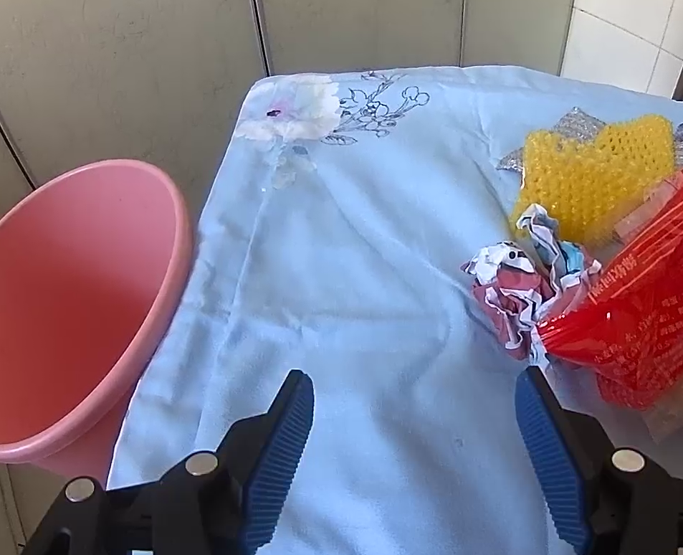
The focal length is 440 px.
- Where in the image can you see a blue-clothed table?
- 385,247
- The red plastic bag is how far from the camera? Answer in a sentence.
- The distance from the camera to the red plastic bag is 109 millimeters.
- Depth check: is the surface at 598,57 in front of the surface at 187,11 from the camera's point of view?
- No.
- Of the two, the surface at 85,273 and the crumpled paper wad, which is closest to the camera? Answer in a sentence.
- The surface at 85,273 and the crumpled paper wad differ in depth, and the closer of them is the crumpled paper wad.
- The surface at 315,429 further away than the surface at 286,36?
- No.
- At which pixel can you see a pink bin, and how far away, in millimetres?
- 56,311, 339 millimeters
